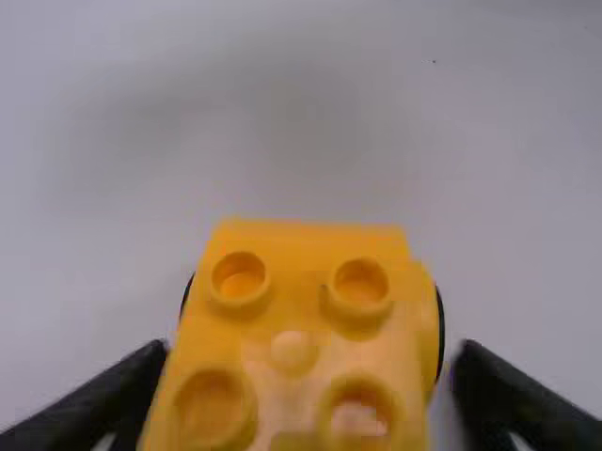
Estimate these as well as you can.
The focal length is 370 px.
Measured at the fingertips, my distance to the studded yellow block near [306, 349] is 1.2 in.
